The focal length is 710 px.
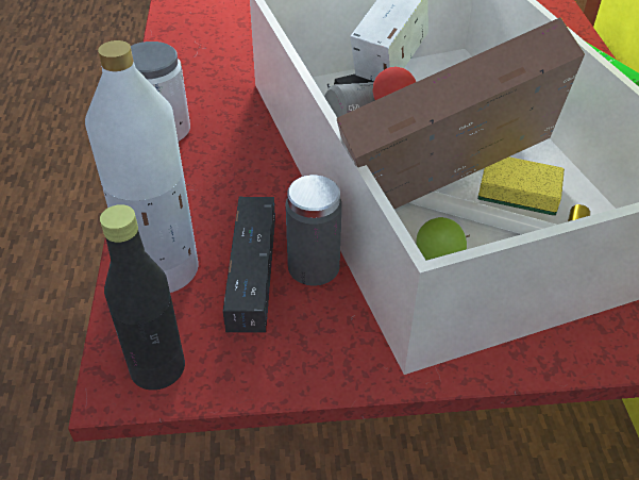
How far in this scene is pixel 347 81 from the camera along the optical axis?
3.492 feet

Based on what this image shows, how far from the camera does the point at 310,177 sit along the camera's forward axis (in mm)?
817

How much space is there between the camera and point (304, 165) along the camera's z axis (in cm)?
99.0

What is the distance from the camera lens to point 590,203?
97.7 centimetres

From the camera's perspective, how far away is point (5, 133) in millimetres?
2149

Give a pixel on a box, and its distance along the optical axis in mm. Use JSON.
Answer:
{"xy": [390, 31], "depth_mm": 1003}

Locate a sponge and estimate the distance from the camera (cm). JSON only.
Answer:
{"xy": [523, 185], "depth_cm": 95.4}

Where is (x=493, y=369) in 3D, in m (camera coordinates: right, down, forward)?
(0.195, 0.145, 0.792)

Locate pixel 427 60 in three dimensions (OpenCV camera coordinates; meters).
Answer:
(0.191, -0.317, 1.232)

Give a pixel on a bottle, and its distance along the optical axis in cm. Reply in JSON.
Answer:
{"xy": [141, 161], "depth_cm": 71.9}

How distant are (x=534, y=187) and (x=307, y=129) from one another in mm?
317

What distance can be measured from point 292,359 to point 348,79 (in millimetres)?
468

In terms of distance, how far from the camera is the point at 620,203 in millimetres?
958

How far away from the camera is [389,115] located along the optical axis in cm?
75.3

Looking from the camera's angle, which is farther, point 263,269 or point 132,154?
point 263,269

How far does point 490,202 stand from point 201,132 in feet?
1.471

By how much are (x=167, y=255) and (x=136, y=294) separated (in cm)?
15.9

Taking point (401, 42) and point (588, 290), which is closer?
point (588, 290)

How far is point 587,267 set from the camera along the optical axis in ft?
2.512

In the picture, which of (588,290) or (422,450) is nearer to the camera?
(588,290)
